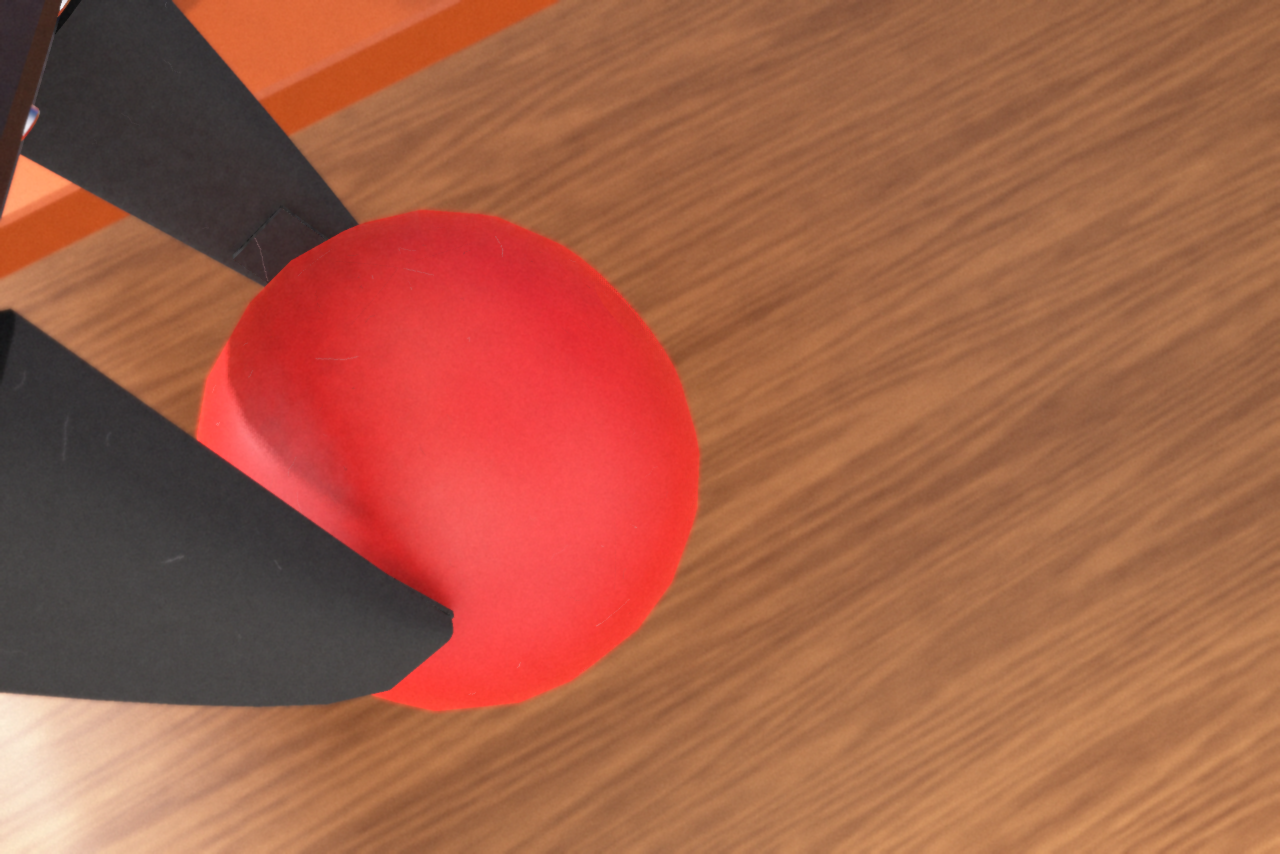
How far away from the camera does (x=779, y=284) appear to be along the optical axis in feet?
3.727

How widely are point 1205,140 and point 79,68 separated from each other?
3.772ft

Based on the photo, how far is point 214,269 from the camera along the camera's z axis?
3.794 feet

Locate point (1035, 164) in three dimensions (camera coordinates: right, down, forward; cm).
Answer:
(34.4, -22.8, 116.6)

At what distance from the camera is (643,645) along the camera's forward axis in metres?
1.040

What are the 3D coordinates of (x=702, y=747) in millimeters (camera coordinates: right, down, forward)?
(47, 243, 1014)

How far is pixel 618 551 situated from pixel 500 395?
0.089 feet

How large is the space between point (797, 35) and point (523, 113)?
0.259 meters

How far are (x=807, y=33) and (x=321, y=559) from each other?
1.149 m

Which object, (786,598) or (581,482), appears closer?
(581,482)

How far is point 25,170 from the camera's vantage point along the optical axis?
1.486 ft

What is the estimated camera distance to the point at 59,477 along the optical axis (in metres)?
0.115

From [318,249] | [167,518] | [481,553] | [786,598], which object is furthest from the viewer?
[786,598]

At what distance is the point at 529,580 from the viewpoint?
0.171m

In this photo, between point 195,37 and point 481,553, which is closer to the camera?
point 481,553

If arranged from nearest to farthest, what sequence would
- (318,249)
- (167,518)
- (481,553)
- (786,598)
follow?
(167,518), (481,553), (318,249), (786,598)

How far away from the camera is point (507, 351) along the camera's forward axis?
0.170 m

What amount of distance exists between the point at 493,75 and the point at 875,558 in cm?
55.0

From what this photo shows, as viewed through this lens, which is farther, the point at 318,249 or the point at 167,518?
the point at 318,249

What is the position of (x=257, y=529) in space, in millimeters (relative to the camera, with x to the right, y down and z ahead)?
(-39, 10, 137)

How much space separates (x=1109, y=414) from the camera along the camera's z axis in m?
1.090

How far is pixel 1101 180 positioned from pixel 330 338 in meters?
1.100

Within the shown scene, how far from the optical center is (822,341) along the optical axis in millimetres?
1118
